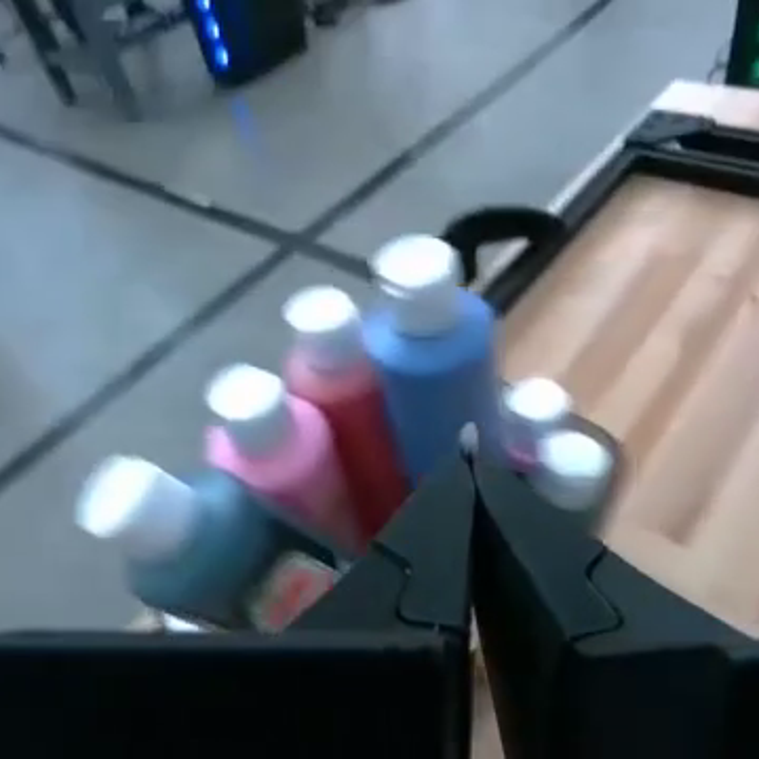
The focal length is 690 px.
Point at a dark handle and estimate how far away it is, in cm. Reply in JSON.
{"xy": [481, 228], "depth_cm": 53.7}
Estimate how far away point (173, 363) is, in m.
1.890
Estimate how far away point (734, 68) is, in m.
1.958
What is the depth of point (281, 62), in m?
3.351
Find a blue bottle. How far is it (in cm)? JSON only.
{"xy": [431, 323], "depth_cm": 24.1}
